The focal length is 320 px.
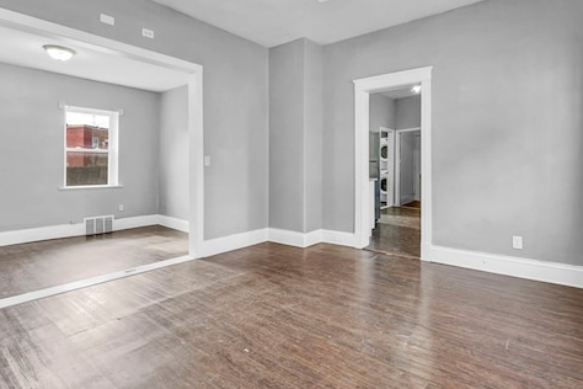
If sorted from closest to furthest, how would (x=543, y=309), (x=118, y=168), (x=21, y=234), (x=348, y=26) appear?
(x=543, y=309) → (x=348, y=26) → (x=21, y=234) → (x=118, y=168)

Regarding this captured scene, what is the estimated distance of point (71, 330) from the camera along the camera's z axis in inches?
91.8

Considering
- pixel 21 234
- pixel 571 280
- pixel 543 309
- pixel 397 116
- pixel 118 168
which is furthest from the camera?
pixel 397 116

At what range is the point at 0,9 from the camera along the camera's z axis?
2.62 meters

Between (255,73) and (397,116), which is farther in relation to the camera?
(397,116)

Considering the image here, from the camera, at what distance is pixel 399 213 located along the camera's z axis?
7605mm

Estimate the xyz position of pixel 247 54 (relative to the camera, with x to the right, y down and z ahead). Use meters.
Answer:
(-0.61, -2.00, 4.56)

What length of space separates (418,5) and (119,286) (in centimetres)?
425

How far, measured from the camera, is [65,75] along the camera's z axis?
5509mm

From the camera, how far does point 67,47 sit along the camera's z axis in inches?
163

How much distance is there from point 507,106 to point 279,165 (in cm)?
297

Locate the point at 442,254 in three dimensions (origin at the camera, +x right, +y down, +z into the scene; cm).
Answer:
(178, 70, 364)

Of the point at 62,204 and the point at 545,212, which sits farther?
the point at 62,204

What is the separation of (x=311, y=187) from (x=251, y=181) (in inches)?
35.1

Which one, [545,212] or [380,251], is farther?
[380,251]

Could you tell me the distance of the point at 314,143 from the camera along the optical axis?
469 centimetres

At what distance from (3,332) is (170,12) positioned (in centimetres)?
334

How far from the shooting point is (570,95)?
2.79m

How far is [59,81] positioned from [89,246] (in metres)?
2.80

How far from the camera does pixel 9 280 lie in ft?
11.2

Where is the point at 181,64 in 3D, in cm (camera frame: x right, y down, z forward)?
(-127, -152, 380)

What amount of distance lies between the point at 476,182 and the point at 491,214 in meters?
0.37

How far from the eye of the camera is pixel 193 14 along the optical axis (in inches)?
150
